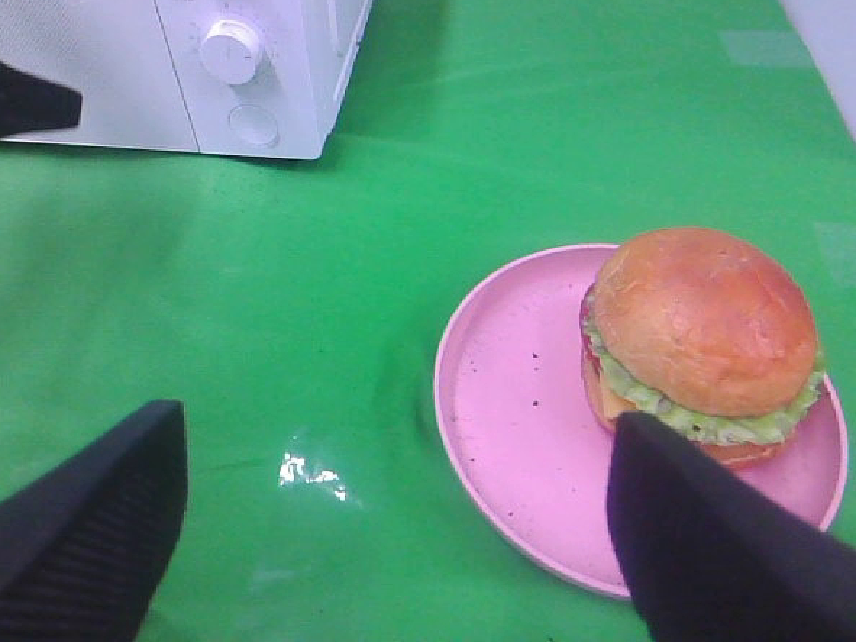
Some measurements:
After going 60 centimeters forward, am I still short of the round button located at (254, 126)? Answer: no
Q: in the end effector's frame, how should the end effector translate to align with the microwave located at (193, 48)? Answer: left by 12.8 centimeters / up by 3.6 centimeters
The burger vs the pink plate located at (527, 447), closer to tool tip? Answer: the burger
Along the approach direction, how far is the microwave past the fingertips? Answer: approximately 39.1 centimeters
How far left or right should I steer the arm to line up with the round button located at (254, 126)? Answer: left by 9.8 centimeters
